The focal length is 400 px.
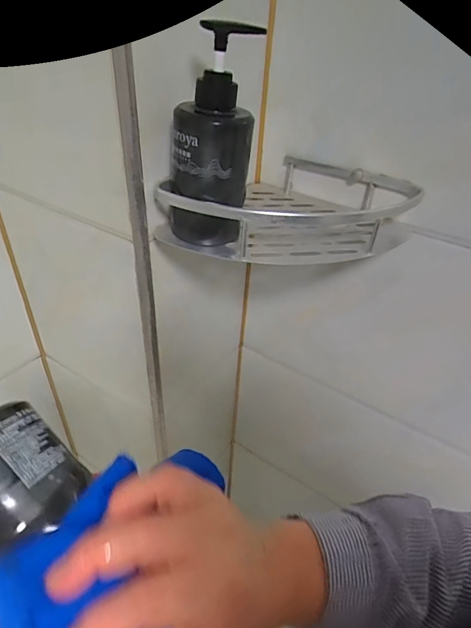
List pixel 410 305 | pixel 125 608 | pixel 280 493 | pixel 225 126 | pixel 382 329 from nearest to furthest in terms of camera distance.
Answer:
pixel 125 608 < pixel 225 126 < pixel 410 305 < pixel 382 329 < pixel 280 493

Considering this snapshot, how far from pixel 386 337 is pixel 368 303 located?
6.0 cm

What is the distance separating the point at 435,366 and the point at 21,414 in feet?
1.666

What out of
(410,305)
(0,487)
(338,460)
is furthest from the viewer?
(338,460)

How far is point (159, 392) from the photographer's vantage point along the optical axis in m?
0.546

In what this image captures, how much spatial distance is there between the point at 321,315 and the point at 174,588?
0.458 m

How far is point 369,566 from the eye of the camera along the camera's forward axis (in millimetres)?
256

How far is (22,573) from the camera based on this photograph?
178 mm

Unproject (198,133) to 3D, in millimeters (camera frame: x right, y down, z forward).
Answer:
(-31, -153, 337)

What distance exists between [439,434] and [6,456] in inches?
22.44

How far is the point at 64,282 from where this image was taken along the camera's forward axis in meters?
0.527

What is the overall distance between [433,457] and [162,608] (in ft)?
1.766

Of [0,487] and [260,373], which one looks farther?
[260,373]

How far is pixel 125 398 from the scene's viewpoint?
602 mm

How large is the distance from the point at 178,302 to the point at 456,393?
0.395 meters

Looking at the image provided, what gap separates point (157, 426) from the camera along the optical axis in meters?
0.591

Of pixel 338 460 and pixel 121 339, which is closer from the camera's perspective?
pixel 121 339

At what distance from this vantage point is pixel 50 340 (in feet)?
2.146

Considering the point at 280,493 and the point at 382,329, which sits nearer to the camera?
the point at 382,329

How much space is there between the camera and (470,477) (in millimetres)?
573

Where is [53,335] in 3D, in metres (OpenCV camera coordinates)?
(-0.290, 0.034, 0.631)

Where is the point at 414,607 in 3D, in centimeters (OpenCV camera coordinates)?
(11.1, 18.3, 24.8)

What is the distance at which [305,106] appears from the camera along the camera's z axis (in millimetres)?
462
